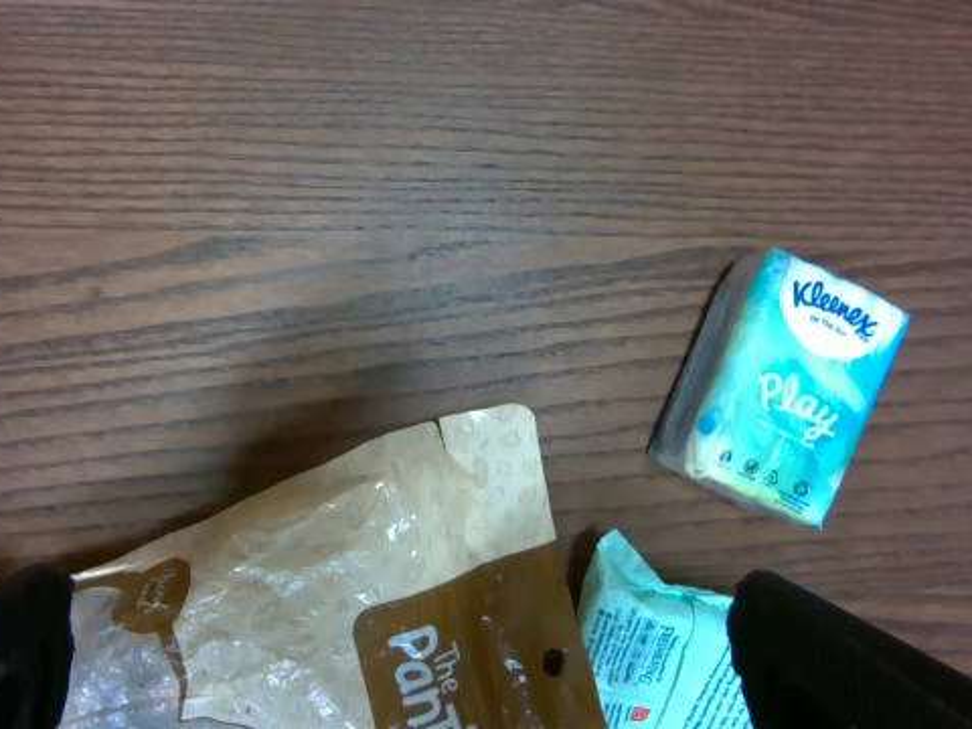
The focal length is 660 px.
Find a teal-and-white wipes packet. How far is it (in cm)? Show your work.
Pixel: (798, 337)
Edge pixels: (731, 497), (829, 272)
Apparent size = √((829 - 731)² + (497 - 272)²) = 245 px
Physical size ≈ 7.4 cm
Depth = focal length · physical size / apparent size = 660 · 7.4 / 245 = 19.9 cm
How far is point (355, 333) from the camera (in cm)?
21.5
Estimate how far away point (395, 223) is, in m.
0.22
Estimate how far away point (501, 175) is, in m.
0.22
